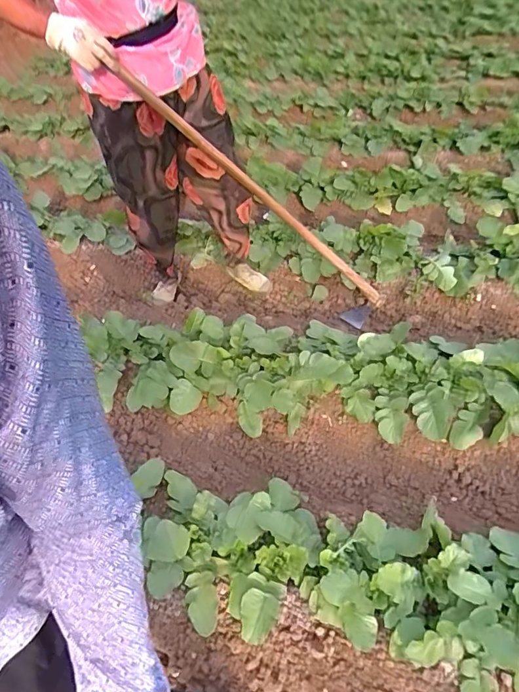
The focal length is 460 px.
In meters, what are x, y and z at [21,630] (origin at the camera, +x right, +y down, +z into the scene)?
(-0.215, 0.257, 0.414)

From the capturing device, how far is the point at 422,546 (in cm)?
110.0

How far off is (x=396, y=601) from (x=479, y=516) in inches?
16.26

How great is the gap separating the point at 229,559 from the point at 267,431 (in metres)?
0.453

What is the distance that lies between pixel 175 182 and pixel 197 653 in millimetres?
1277

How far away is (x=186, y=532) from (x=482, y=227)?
5.661 ft

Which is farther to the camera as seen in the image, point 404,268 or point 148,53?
point 404,268

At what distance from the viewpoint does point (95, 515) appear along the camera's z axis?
0.341m

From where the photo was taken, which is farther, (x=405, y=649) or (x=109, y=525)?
(x=405, y=649)

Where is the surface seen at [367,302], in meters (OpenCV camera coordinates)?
(0.430, -0.174, 1.827)

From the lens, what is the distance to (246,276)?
186.0 centimetres

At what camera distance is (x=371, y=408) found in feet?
4.662

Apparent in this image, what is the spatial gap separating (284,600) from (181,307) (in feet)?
3.652

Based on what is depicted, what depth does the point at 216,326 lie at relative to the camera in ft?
5.019

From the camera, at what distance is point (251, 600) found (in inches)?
40.76

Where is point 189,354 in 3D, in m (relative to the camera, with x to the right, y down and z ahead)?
(-0.226, 0.029, 1.482)

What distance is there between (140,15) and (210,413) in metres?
1.097

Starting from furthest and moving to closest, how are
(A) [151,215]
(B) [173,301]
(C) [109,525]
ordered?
1. (B) [173,301]
2. (A) [151,215]
3. (C) [109,525]

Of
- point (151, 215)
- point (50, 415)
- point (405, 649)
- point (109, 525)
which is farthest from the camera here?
point (151, 215)

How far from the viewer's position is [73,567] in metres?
0.375

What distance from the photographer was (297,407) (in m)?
1.462

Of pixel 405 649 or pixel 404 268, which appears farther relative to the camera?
pixel 404 268

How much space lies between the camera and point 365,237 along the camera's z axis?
1.879 meters
